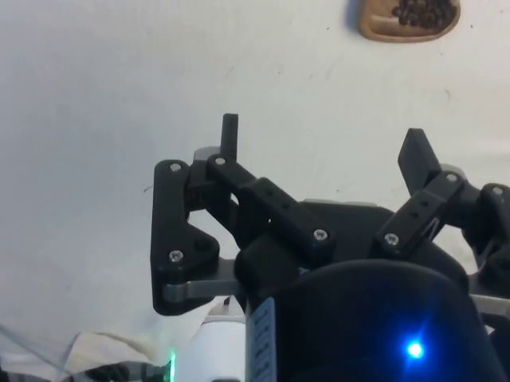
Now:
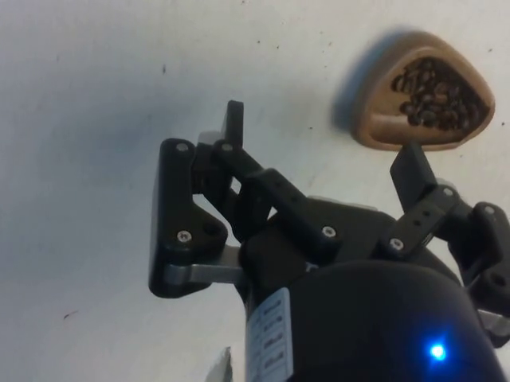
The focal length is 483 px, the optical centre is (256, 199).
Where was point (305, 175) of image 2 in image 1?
[324, 68]
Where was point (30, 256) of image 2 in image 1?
[126, 133]
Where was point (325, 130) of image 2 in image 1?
[339, 30]
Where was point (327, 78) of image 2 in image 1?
out of view
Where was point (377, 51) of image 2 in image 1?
out of view
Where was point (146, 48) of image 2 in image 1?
out of view
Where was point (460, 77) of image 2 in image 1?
out of view
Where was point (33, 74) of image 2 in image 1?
out of view
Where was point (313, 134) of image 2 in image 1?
[330, 33]
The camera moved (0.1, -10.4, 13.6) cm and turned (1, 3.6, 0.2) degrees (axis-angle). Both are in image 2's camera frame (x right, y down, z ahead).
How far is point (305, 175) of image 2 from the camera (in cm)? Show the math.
In image 1: (324, 68)
Lens distortion: small
With the camera's turn undone = (324, 68) rotated by (-1, -3.6, -0.2) degrees = (293, 78)
Shift in y = 78 − 175 = -97 px
Pixels from centre = 78 − 199 = -121 px
Depth = (focal length × move down − pixels from centre × move ahead) / shift = (483 × (-10.4) − (-121) × 13.6) / (-97) = (-5023.2 − (-1645.6)) / (-97) = -3377.6 / (-97) = 34.8 cm
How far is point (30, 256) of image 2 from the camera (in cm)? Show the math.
In image 1: (126, 133)
Lens distortion: small
With the camera's turn undone = (126, 133) rotated by (-1, -3.6, -0.2) degrees = (93, 141)
Shift in y = 141 − 256 = -115 px
Pixels from centre = 141 − 199 = -58 px
Depth = (focal length × move down − pixels from centre × move ahead) / shift = (483 × (-10.4) − (-58) × 13.6) / (-115) = (-5023.2 − (-788.8)) / (-115) = -4234.4 / (-115) = 36.8 cm
